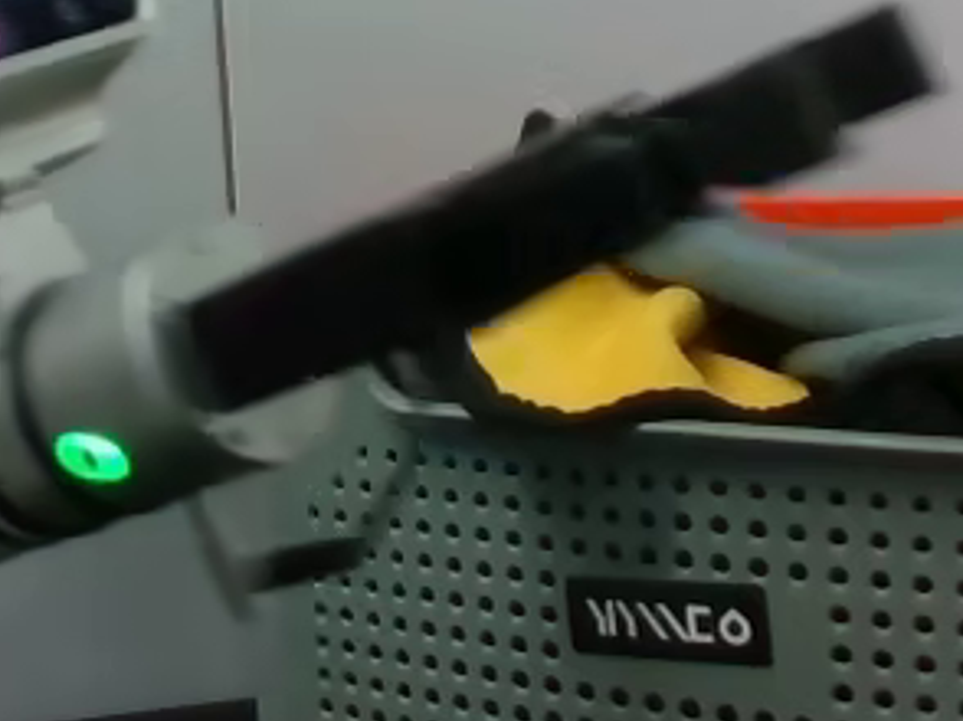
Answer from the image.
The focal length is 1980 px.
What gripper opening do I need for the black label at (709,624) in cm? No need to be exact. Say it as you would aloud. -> two centimetres
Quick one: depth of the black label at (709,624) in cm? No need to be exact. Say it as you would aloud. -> fifty-three centimetres
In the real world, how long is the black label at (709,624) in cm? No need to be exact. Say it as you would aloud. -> six centimetres
